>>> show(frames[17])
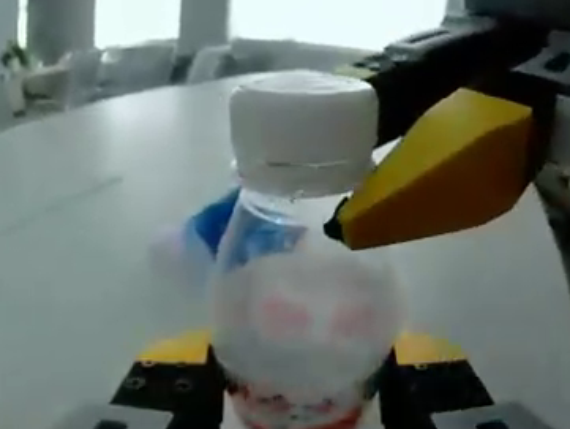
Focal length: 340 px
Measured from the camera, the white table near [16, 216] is 31.8 centimetres away.
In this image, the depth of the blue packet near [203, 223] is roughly 26.9 centimetres.
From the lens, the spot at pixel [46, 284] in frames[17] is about 23.5 centimetres away.
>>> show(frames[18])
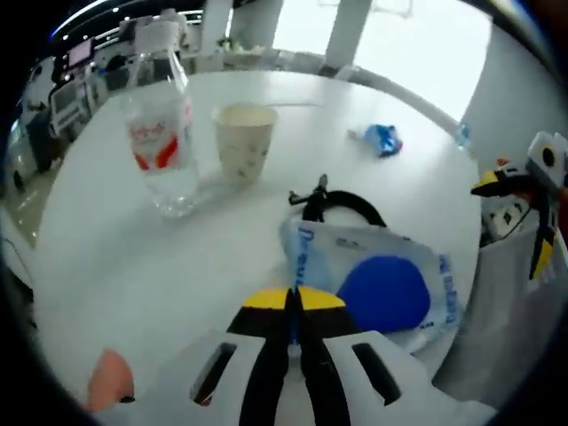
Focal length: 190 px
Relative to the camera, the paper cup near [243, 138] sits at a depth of 16.6 centimetres.
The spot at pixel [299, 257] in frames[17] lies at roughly 7.6 centimetres from the camera.
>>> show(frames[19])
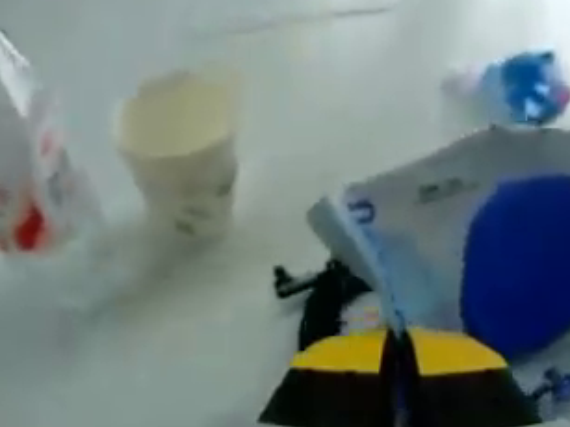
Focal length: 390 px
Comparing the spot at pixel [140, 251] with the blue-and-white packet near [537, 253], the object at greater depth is the spot at pixel [140, 251].
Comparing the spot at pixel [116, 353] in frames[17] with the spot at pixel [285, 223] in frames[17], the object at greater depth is the spot at pixel [116, 353] in frames[17].
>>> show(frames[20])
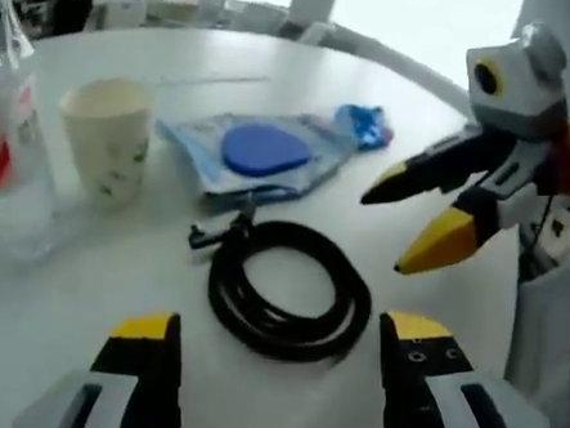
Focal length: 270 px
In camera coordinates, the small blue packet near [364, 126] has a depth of 40.6 centimetres.
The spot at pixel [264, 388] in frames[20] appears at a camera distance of 12.5 centimetres.
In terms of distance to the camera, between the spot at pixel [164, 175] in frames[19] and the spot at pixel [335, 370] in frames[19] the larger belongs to the spot at pixel [164, 175] in frames[19].
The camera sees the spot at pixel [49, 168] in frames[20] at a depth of 17.6 centimetres.
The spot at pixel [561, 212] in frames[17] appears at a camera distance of 116.7 centimetres.
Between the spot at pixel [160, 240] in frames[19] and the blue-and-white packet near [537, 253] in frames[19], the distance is 20.7 centimetres.
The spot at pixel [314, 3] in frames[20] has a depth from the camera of 234.7 centimetres.
